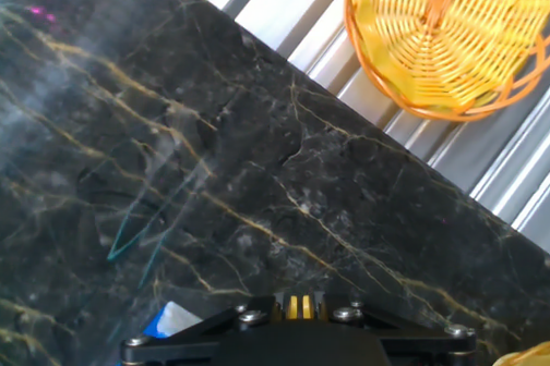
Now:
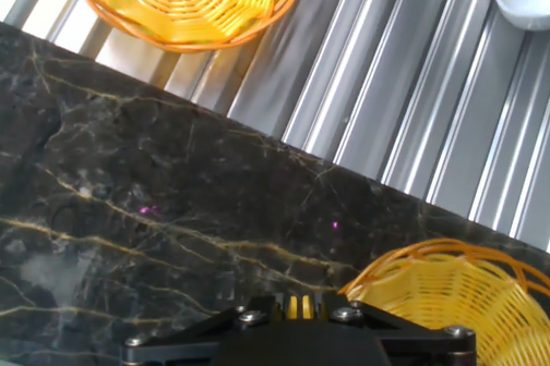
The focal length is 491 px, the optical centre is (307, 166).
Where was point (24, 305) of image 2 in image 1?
[240, 289]
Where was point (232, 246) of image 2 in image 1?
[408, 283]
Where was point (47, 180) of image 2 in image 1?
[279, 192]
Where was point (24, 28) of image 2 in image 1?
[289, 59]
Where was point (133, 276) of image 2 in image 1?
[325, 286]
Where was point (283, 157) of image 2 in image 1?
[472, 214]
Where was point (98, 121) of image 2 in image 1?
[328, 151]
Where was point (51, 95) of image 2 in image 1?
[298, 121]
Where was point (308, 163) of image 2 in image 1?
[493, 225]
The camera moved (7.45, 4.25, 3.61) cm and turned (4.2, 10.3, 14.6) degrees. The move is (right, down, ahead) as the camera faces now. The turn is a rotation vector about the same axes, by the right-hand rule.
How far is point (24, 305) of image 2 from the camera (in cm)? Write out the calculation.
Same point in image 1: (240, 289)
Lens distortion: small
Corrected for the turn = (240, 289) rotated by (-4.2, -10.3, -14.6) degrees = (186, 358)
Parallax in x = 186 - 24 = 162 px
Pixels from centre = 186 - 307 = -121 px
Depth = (focal length * move right - pixels from centre * move ahead) / parallax = (491 * 7.45 - (-121) * 3.61) / 162 = (3657.95 - (-436.81)) / 162 = 4094.76 / 162 = 25.3 cm
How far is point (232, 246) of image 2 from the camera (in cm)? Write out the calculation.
Same point in image 1: (408, 283)
Lens distortion: small
Corrected for the turn = (408, 283) rotated by (-4.2, -10.3, -14.6) degrees = (351, 300)
Parallax in x = 351 - 232 = 119 px
Pixels from centre = 351 - 307 = 44 px
Depth = (focal length * move right - pixels from centre * move ahead) / parallax = (491 * 7.45 - 44 * 3.61) / 119 = (3657.95 - 158.84) / 119 = 3499.11 / 119 = 29.4 cm
